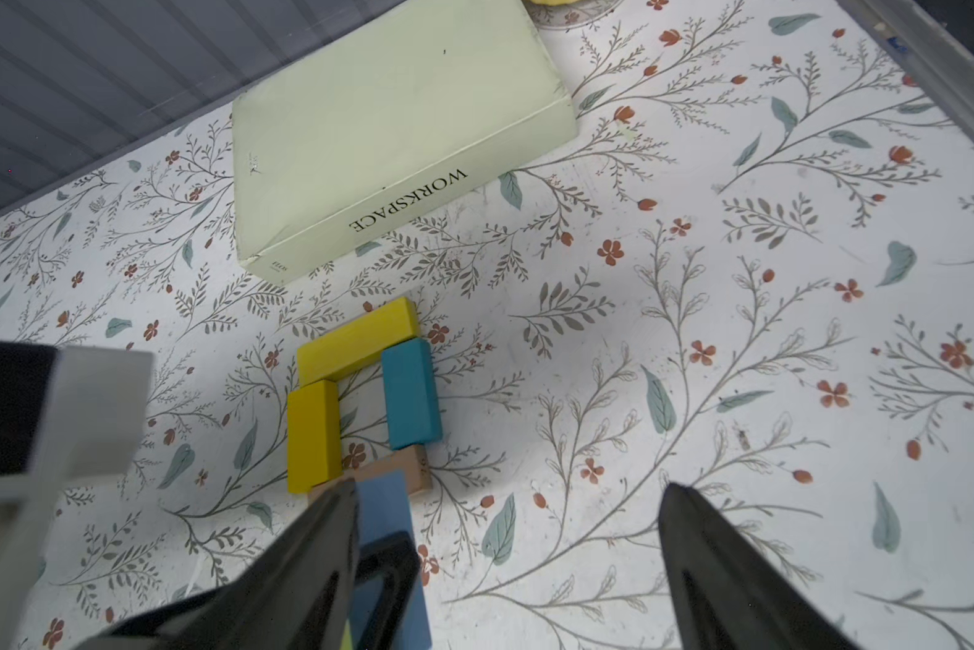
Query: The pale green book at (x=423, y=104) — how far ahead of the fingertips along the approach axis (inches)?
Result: 10.9 in.
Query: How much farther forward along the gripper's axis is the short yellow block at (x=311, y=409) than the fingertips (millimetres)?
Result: 148 mm.
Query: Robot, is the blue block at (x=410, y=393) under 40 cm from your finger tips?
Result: Yes.
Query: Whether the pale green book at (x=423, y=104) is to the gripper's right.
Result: No.
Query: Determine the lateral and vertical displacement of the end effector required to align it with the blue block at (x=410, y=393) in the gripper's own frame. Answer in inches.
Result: 2.6 in to the left / 3.7 in down.
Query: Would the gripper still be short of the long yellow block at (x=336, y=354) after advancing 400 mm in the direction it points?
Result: No.
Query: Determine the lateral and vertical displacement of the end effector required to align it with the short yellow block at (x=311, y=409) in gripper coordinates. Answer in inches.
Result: 5.4 in to the left / 4.4 in down.
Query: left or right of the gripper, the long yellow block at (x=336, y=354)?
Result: Left.
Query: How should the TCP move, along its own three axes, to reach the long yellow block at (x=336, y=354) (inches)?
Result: 5.0 in to the left / 3.5 in down / 6.8 in forward.
